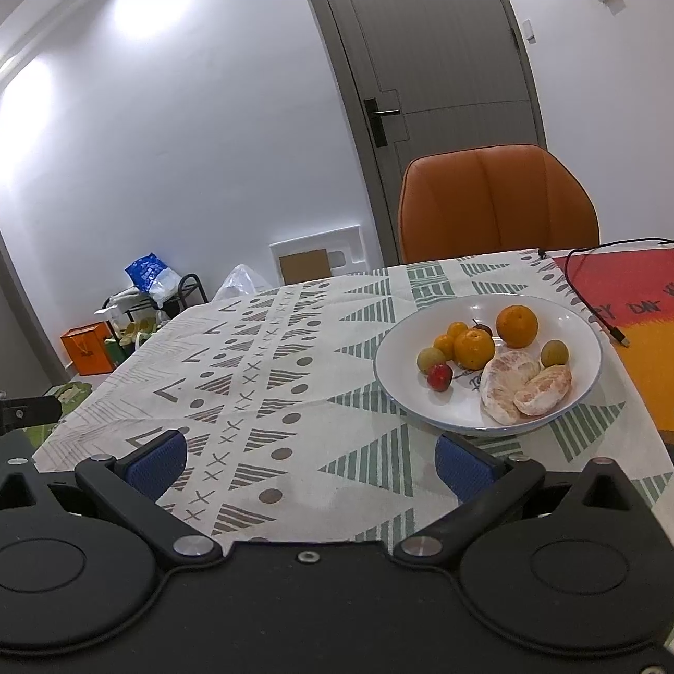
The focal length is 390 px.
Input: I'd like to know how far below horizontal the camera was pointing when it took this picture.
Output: about 28 deg
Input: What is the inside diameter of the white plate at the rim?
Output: about 19 centimeters
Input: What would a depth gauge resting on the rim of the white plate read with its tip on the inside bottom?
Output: about 3 centimeters
